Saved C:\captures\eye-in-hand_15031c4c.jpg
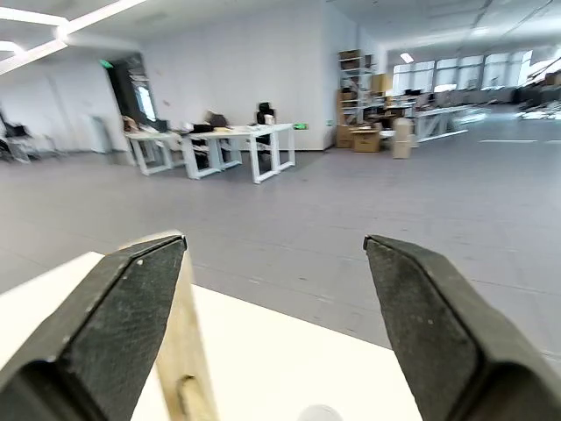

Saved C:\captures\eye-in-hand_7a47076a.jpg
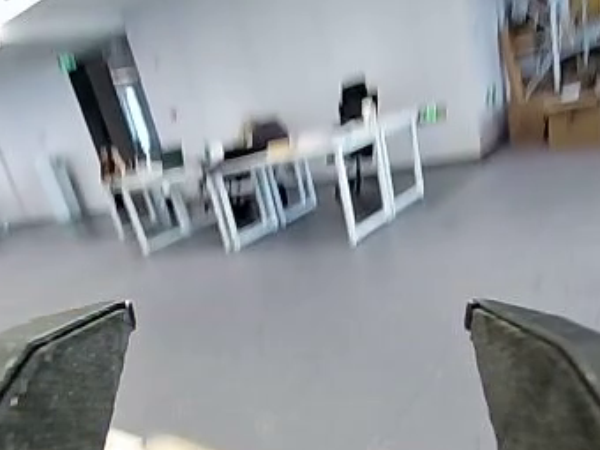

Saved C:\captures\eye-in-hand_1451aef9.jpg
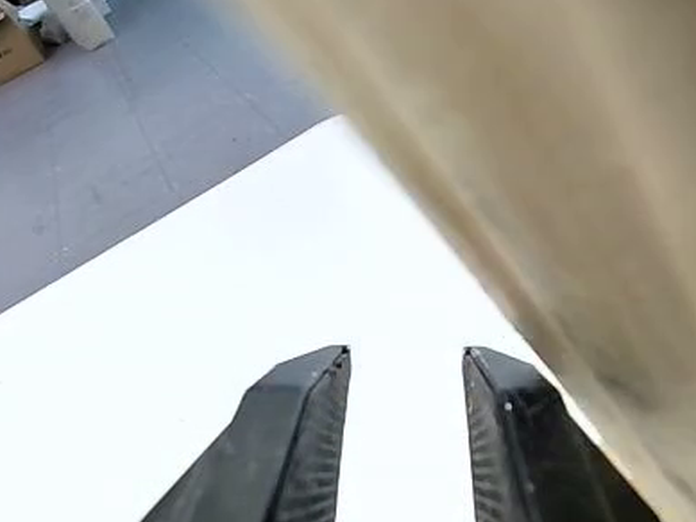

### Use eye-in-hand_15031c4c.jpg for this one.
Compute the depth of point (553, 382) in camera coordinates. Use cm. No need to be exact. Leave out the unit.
4

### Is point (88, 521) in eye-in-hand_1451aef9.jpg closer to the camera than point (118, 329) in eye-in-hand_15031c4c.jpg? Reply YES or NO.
NO

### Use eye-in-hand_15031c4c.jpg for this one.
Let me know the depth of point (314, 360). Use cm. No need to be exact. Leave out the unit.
35

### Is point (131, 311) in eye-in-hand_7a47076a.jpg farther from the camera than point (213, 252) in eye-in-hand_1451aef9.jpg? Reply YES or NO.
NO

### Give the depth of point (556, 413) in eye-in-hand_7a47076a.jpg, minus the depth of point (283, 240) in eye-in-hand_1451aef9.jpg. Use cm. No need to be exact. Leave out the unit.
-28

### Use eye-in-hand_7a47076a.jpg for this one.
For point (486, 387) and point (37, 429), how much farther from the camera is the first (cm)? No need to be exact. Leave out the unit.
3

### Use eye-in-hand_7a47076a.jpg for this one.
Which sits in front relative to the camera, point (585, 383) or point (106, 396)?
point (585, 383)

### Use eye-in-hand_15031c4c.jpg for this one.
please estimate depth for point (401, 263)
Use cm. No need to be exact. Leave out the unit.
8

